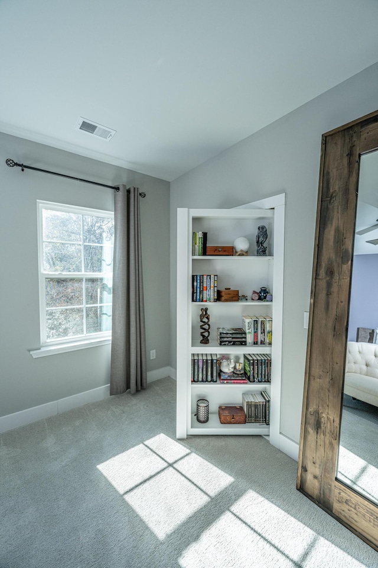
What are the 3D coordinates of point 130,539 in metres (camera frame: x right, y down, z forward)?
(-0.30, 1.34, 1.33)

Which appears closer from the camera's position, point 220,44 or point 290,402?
point 220,44

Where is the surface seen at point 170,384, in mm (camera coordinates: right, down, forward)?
(-234, 1257, 3197)

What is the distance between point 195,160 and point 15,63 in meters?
1.66

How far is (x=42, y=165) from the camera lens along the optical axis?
2365 mm

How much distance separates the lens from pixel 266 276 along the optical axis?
2.34 meters

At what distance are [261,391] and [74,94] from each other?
9.04ft

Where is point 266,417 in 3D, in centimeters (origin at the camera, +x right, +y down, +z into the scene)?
(67, 115, 220)

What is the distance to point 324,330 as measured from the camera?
1542 millimetres

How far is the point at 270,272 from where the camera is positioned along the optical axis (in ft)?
7.53

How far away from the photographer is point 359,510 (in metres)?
1.35

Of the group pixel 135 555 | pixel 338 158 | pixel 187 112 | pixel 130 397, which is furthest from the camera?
pixel 130 397

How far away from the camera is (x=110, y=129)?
2148 mm

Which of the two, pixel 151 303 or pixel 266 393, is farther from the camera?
pixel 151 303

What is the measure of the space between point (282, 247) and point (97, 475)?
211 centimetres

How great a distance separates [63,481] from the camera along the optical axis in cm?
170

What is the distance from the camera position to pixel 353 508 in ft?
4.50

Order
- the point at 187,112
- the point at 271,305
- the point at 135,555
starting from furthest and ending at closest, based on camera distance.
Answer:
1. the point at 271,305
2. the point at 187,112
3. the point at 135,555

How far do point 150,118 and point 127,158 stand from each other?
80 cm

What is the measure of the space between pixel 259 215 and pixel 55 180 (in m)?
1.94

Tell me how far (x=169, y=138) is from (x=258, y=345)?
1985 millimetres

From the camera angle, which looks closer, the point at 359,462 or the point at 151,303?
the point at 359,462

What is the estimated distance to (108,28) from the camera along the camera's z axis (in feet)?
4.07
